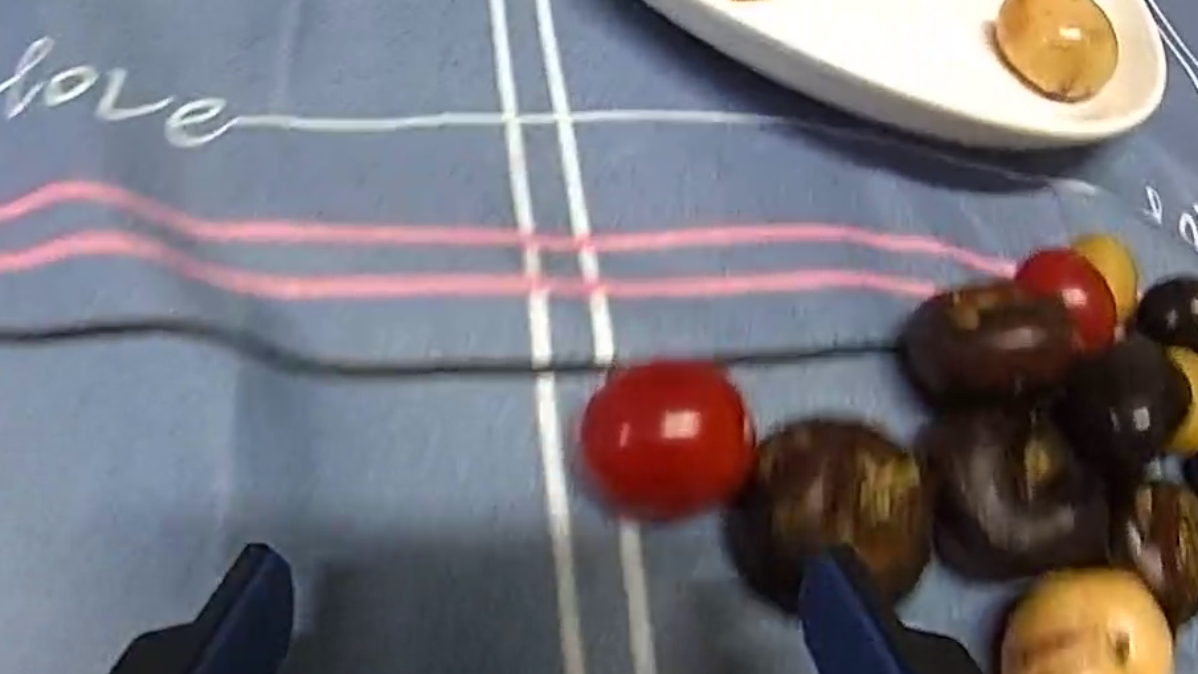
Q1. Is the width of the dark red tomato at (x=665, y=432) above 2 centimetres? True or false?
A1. true

